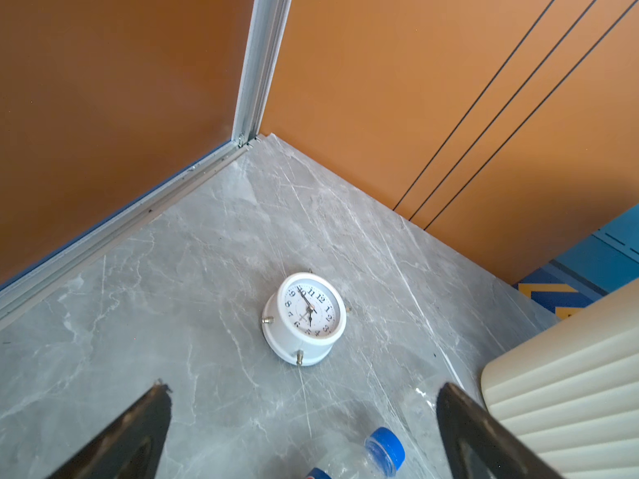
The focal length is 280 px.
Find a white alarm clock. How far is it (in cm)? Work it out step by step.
Position in the image: (304, 309)
Edge pixels: (277, 354), (330, 284)
Apparent size = √((330 − 277)² + (354 − 284)²) = 88 px
True size ≈ 9.1 cm
Distance from the camera = focal length × true size ÷ apparent size = 280 × 9.1 ÷ 88 = 29.0 cm
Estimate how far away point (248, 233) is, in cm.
38.5
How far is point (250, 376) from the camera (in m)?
0.275
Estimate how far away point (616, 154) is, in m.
0.388
